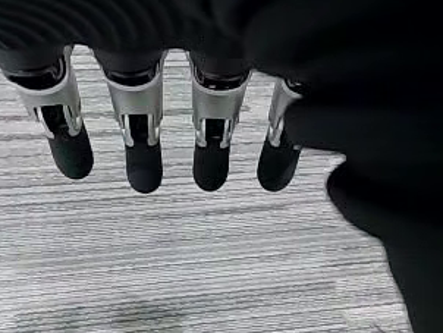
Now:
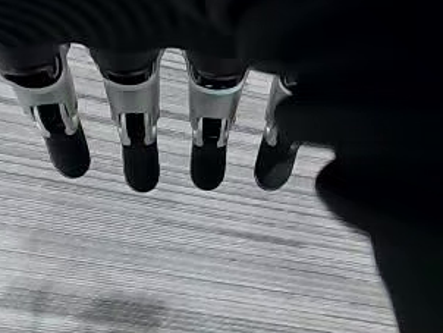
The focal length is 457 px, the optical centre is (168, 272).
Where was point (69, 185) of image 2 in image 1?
[54, 204]
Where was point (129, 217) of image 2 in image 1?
[117, 220]
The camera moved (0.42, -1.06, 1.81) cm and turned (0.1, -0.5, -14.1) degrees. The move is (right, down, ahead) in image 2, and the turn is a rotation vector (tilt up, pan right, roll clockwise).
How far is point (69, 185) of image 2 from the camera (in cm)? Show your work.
Same point in image 1: (54, 204)
Lens distortion: small
Corrected for the turn = (54, 204) rotated by (-0.1, 0.5, 14.1) degrees = (78, 180)
Disparity in x = 78 − 69 = 9 px, too small to triangulate
Estimated depth ≈ 59.4 cm
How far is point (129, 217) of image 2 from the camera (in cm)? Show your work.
Same point in image 1: (117, 220)
Lens distortion: small
Corrected for the turn = (117, 220) rotated by (-0.1, 0.5, 14.1) degrees = (135, 210)
Disparity in y = 210 − 217 = -7 px, too small to triangulate
Estimated depth ≈ 59.5 cm
